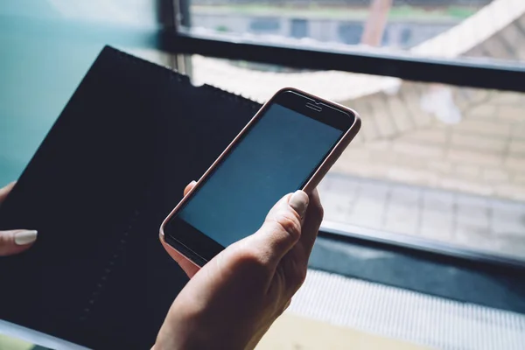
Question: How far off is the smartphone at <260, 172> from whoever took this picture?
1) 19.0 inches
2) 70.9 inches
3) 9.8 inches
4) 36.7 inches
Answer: 1)

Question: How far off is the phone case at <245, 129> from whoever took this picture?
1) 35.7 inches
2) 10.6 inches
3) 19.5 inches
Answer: 3)

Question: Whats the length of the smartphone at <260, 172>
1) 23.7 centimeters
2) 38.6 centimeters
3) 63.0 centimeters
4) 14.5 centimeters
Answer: 4)

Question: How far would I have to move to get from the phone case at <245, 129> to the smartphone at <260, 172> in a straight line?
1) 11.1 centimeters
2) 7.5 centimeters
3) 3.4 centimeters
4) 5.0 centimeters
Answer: 3)

